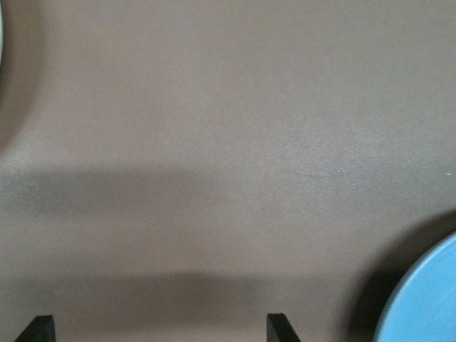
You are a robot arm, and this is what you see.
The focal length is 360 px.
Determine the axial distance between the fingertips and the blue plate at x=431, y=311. around 4.9 centimeters
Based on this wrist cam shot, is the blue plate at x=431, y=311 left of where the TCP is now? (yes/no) no
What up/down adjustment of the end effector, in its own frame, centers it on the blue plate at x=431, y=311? 2.1 centimeters down
